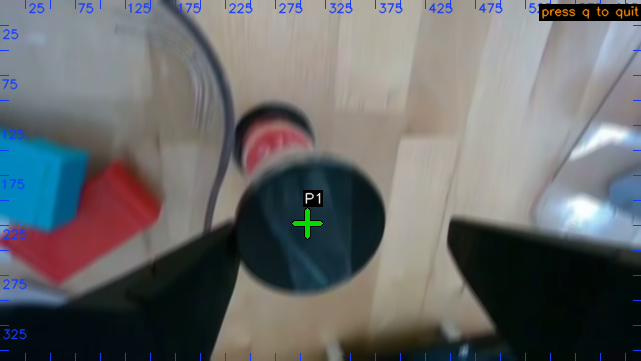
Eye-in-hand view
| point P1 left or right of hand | Left. |
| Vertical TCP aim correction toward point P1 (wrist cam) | Up. |
